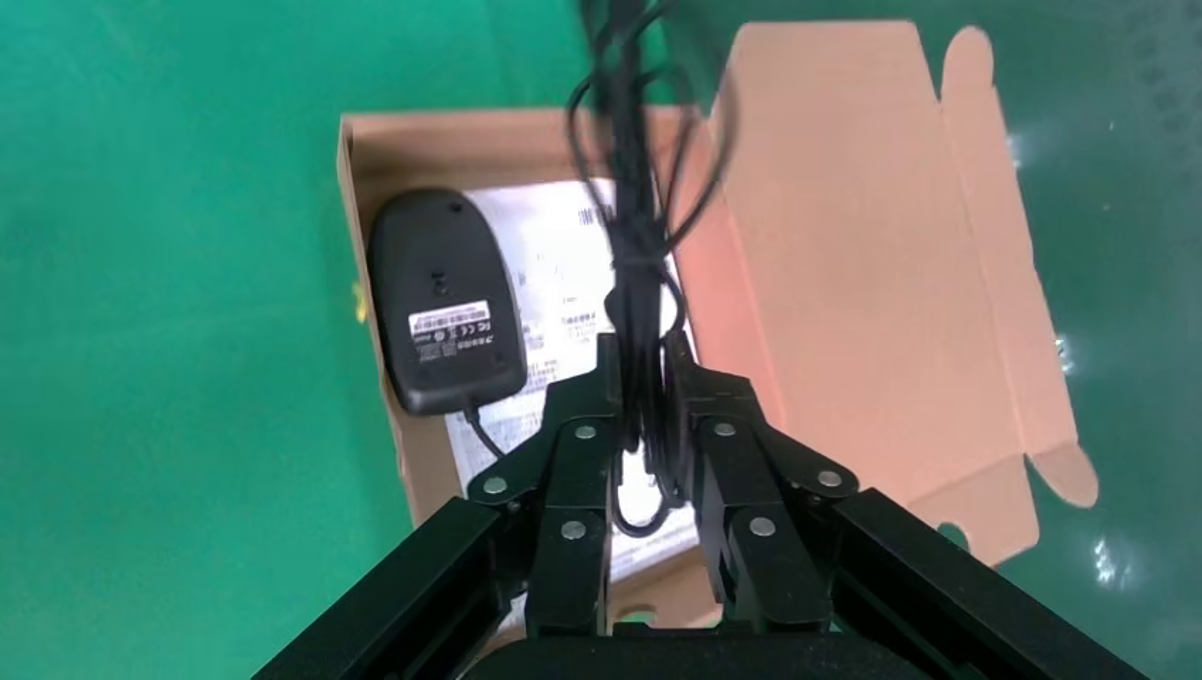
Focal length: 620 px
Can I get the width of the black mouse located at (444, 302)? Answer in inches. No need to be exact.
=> About 2 in across.
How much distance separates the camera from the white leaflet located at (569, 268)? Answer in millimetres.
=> It's about 333 mm away.
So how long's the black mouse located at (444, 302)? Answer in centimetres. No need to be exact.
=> I make the black mouse located at (444, 302) about 10 cm.
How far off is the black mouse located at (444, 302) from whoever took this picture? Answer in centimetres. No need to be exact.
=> I'd say 26 cm.
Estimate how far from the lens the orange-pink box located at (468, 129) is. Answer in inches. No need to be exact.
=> Approximately 11 in.
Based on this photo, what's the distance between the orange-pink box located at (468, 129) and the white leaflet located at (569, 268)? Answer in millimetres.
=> Estimated: 89 mm.
